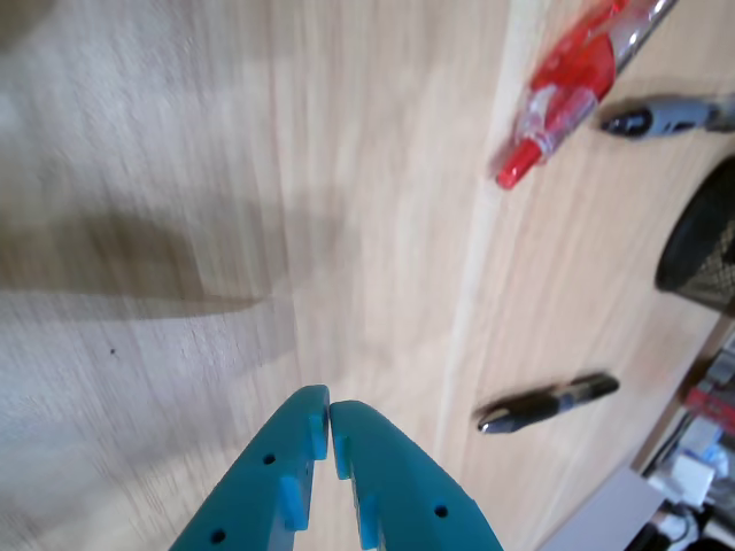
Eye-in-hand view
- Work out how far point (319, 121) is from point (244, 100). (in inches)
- 1.0 in
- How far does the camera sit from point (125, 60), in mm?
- 97 mm
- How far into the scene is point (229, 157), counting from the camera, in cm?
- 11.8 cm
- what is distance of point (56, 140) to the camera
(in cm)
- 9.8 cm
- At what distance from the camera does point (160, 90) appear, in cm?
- 10.3 cm
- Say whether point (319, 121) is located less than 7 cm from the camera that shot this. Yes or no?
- no
